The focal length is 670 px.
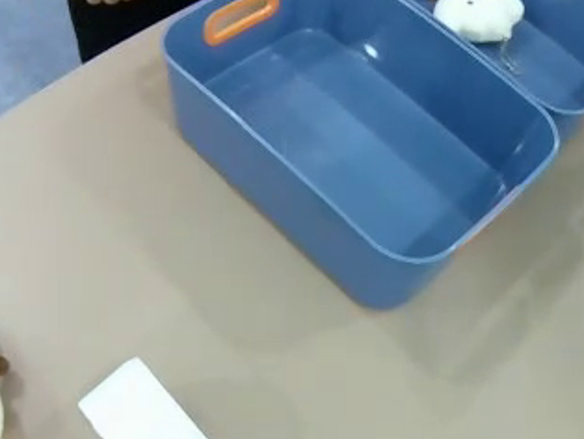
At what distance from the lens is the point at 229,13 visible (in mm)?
556

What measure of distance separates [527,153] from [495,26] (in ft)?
0.564

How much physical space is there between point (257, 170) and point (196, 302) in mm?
106

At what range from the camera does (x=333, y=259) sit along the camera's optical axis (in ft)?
1.581

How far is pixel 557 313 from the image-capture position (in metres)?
0.518

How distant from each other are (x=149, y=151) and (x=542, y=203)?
344 mm

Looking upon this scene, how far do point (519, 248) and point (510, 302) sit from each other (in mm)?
55

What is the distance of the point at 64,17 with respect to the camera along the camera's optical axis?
1887 mm

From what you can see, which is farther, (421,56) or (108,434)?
(421,56)

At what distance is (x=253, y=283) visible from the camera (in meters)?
0.504

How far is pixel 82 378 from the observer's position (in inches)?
17.81

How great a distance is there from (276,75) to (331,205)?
0.700ft

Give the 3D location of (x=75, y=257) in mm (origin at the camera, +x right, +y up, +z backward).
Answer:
(-166, -26, -499)

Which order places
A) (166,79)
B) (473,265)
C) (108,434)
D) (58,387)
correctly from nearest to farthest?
(108,434) → (58,387) → (473,265) → (166,79)

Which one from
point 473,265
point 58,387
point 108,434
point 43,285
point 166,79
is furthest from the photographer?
point 166,79

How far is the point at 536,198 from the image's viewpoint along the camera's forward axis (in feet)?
1.899

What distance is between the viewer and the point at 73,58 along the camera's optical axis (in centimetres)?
180.1

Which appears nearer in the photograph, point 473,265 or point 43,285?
point 43,285

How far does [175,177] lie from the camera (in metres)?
0.545

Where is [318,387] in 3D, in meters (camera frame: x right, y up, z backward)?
(0.018, -0.118, -0.466)

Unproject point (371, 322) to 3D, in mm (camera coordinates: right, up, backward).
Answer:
(59, -77, -496)

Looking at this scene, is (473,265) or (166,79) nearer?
(473,265)

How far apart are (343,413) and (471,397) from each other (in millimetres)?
99
